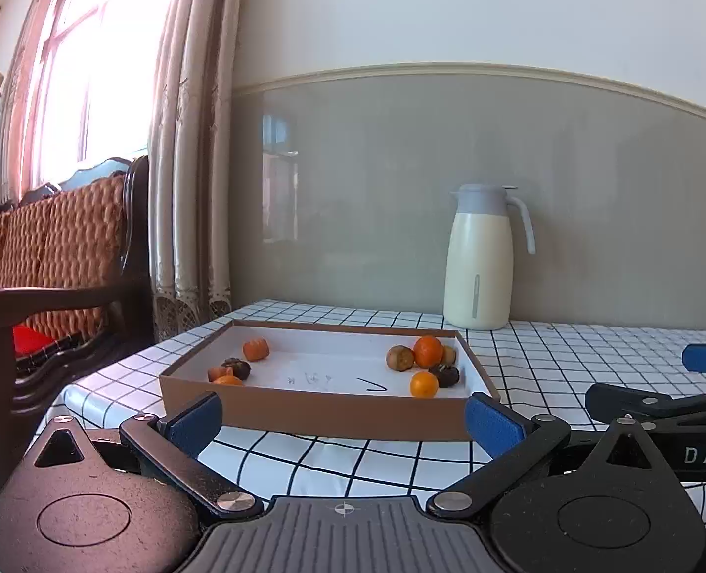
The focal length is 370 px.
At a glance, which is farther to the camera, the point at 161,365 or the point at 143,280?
the point at 143,280

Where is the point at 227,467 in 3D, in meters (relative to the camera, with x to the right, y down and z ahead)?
(-0.111, 0.158, 0.285)

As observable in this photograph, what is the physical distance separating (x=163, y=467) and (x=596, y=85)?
981 millimetres

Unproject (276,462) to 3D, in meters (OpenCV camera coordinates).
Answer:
(-0.066, 0.151, 0.289)

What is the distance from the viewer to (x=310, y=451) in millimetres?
309

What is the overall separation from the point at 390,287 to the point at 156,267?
1.873 feet

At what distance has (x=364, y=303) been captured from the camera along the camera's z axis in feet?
2.830

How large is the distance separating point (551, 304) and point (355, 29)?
2.684ft

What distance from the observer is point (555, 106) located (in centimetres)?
67.6

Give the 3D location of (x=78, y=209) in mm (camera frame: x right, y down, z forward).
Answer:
(-861, -257, 915)

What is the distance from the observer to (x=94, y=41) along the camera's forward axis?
3.734ft

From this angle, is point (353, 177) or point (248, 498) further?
point (353, 177)

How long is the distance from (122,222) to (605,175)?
3.966ft

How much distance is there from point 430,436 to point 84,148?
1.706m

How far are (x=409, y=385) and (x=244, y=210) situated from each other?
2.186 feet

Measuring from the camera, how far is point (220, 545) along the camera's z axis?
0.046 meters

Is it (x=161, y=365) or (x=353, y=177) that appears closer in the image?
(x=161, y=365)

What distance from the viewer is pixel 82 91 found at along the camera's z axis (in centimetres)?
116.9

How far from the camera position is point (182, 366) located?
1.261 feet

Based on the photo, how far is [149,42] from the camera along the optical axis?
1031mm

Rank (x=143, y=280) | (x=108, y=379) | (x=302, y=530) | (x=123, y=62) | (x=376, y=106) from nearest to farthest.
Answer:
(x=302, y=530) → (x=108, y=379) → (x=376, y=106) → (x=143, y=280) → (x=123, y=62)

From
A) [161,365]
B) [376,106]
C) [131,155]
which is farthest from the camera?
[131,155]

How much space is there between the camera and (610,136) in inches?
25.45
